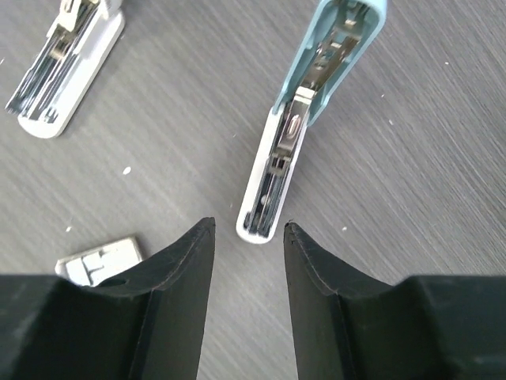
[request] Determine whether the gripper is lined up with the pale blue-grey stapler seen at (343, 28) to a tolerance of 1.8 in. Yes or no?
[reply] No.
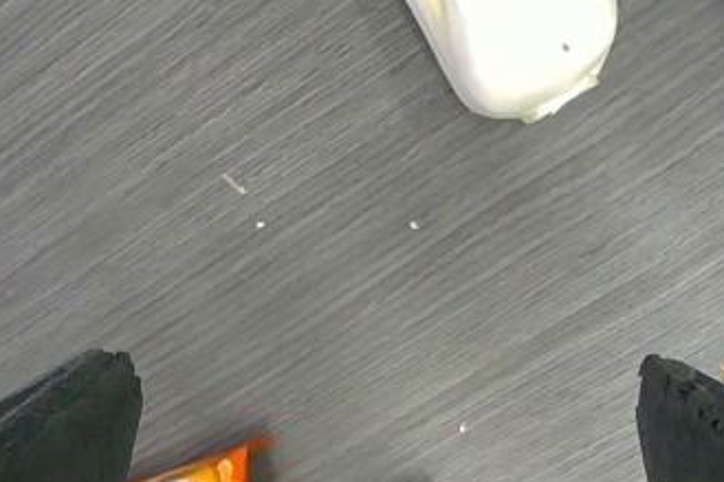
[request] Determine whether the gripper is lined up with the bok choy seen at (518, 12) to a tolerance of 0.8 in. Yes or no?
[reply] No.
